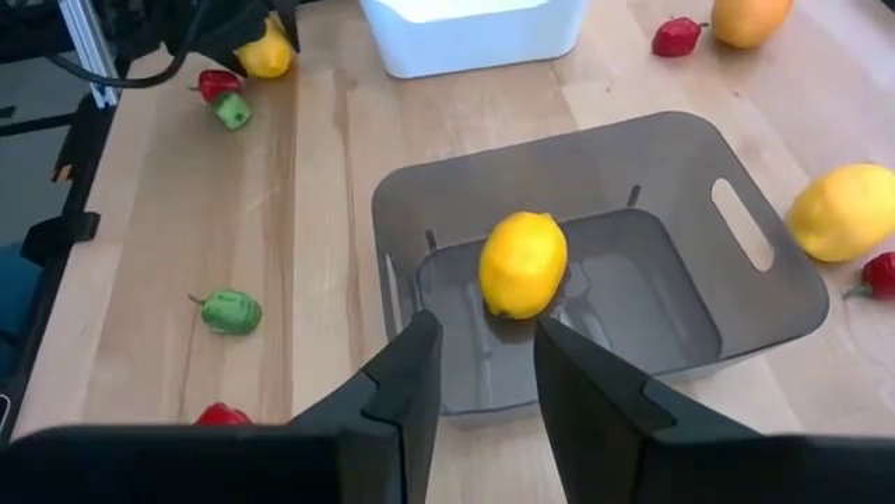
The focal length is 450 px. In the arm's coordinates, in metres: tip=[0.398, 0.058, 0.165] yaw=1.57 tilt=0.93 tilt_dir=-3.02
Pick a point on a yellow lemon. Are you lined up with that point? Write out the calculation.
Yellow lemon: at (523, 259)
Spot straight below the gripper: (520, 448)
Gap right in the picture ≈ 0.011 m
Gap up in the picture ≈ 0.091 m
Picture right, in the arm's axes = (cos(yaw), sin(yaw)) = (cos(1.57), sin(1.57)) = (0.001, 1.000)
Picture up, in the arm's axes = (-sin(yaw), cos(yaw)) = (-1.000, 0.001)
Move = gap right × picture right + gap up × picture up = 0.011 × (0.001, 1.000) + 0.091 × (-1.000, 0.001) = (-0.091, 0.011) m
New position = tip + move = (0.398, 0.058) + (-0.091, 0.011) = (0.307, 0.069) m
Distance to move = √((-0.091)² + 0.011²) = 0.092 m
Lined up (within 0.02 m)? 0.092 ≥ 0.02, so no
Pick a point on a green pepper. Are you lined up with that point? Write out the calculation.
Green pepper: at (231, 310)
Spot straight below the gripper: (520, 448)
Gap right in the picture ≈ -0.180 m
Gap up in the picture ≈ 0.083 m
Picture right, in the arm's axes = (cos(yaw), sin(yaw)) = (cos(1.57), sin(1.57)) = (0.001, 1.000)
Picture up, in the arm's axes = (-sin(yaw), cos(yaw)) = (-1.000, 0.001)
Move = gap right × picture right + gap up × picture up = -0.180 × (0.001, 1.000) + 0.083 × (-1.000, 0.001) = (-0.083, -0.180) m
New position = tip + move = (0.398, 0.058) + (-0.083, -0.180) = (0.315, -0.122) m
Distance to move = √((-0.083)² + (-0.180)²) = 0.198 m
Lined up (within 0.02 m)? 0.198 ≥ 0.02, so no
